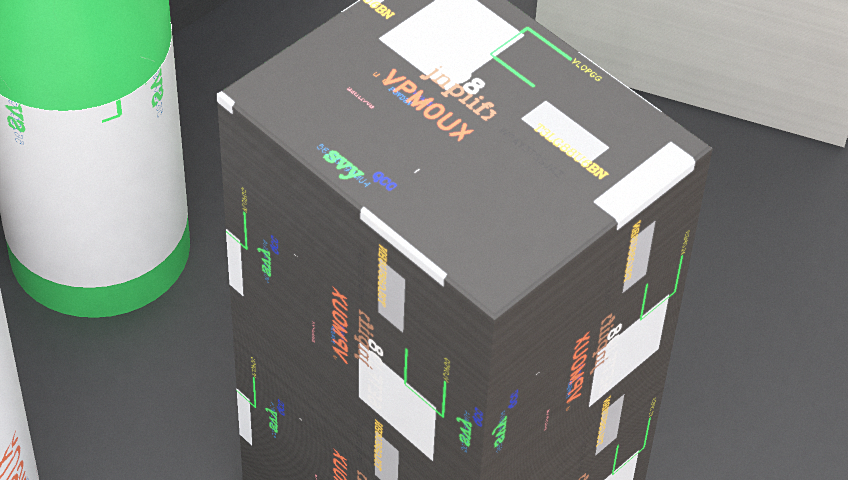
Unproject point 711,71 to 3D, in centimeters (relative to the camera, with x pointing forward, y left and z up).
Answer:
(69.3, -9.4, 5.5)

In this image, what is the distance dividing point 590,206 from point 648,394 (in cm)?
9.3

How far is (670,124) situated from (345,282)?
3.17 inches

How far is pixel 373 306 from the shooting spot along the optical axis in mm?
474

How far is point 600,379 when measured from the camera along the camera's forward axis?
501 millimetres

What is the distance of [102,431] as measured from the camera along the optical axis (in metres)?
0.620

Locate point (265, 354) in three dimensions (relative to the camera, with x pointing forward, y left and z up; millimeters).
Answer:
(534, 40, -29)

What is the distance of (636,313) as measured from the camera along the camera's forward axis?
493 millimetres

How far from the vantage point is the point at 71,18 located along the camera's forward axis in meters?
0.557

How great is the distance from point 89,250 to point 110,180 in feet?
0.100

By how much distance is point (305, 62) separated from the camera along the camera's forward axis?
1.570 ft

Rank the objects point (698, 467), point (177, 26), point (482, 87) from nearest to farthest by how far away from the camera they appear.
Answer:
1. point (482, 87)
2. point (698, 467)
3. point (177, 26)

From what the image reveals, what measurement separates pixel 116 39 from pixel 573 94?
0.147m

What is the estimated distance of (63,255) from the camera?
2.046 ft

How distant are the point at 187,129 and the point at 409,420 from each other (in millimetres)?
230

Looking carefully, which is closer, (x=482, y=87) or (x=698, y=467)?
(x=482, y=87)

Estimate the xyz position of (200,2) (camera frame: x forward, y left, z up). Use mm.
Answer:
(722, 76, 81)

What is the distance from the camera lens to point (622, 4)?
0.684 metres

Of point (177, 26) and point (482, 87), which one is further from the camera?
point (177, 26)

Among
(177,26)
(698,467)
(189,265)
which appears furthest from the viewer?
(177,26)

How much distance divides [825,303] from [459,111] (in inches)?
8.89

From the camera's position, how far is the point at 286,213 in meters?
0.480
